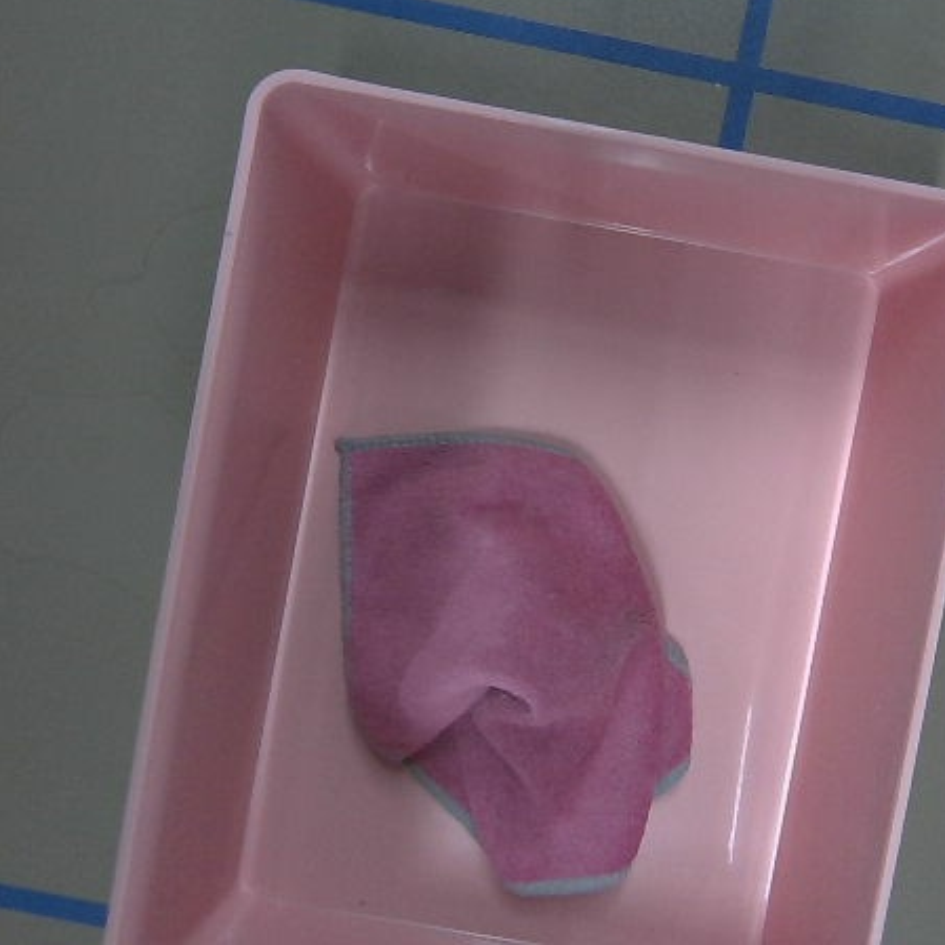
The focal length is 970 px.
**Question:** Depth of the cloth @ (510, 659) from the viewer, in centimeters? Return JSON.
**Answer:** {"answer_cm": 38.9}

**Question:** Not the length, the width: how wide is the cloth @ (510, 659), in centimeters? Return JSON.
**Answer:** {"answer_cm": 14.2}

